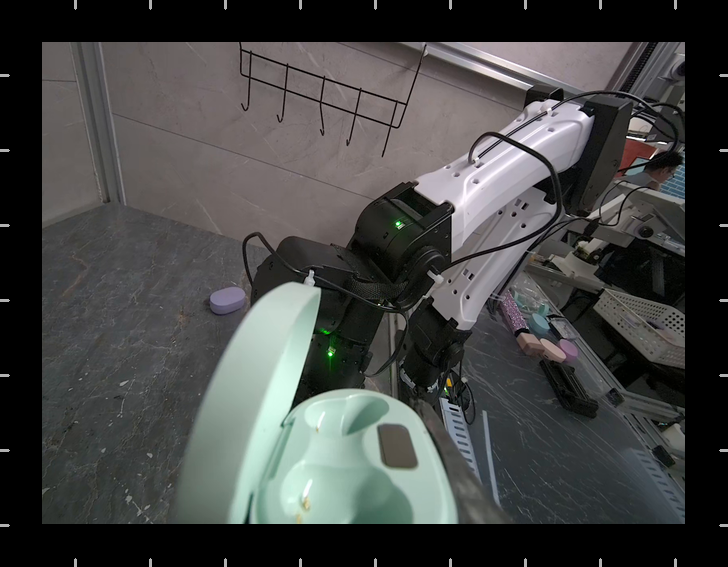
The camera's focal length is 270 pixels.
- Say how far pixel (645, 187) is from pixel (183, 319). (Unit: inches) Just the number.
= 38.5
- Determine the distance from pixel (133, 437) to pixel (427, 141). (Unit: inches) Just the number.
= 26.1
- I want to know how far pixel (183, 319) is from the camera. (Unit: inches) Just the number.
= 17.5
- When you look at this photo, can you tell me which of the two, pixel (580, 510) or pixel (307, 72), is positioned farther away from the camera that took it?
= pixel (307, 72)
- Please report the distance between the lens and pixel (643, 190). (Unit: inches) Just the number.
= 23.8
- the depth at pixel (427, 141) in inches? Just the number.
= 22.8
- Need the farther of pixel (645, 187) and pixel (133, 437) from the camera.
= pixel (645, 187)
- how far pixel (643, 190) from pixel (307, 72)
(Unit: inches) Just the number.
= 30.2
